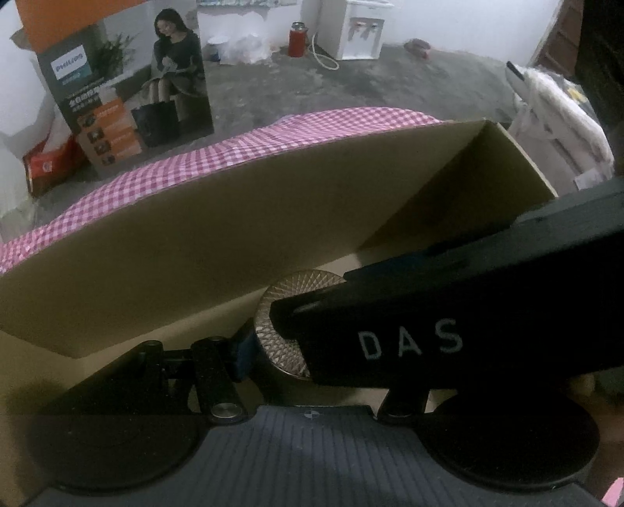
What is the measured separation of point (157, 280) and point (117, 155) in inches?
33.45

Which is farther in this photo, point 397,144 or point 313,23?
point 313,23

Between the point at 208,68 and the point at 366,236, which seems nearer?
the point at 366,236

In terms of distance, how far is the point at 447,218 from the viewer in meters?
0.197

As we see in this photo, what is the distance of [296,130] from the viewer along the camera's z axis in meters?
0.271

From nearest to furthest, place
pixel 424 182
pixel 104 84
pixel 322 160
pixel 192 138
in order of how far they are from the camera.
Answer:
pixel 322 160
pixel 424 182
pixel 104 84
pixel 192 138

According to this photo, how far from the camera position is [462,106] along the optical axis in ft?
3.727

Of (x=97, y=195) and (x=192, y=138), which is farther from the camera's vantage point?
(x=192, y=138)

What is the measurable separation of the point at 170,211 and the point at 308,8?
1.505 meters

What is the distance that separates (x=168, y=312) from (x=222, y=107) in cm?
100.0

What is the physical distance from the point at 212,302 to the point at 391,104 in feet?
3.783

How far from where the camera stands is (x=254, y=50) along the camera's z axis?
3.496 feet

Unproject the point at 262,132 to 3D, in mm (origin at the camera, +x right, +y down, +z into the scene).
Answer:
(-53, -132, 284)

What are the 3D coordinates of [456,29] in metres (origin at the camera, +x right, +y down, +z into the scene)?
(0.930, -1.483, 1.284)

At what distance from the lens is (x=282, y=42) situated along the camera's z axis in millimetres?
1168

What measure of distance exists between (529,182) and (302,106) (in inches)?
39.31

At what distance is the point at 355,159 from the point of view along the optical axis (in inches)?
4.57

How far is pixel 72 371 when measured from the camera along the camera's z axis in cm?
13.0

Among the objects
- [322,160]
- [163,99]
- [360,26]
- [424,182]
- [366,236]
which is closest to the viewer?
[322,160]

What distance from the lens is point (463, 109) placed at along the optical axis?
112.7 cm

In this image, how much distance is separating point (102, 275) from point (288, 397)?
0.384 feet

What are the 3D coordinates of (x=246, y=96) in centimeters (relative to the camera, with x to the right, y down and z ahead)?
(-25.1, -61.2, 96.8)

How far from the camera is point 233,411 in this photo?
6.1 centimetres
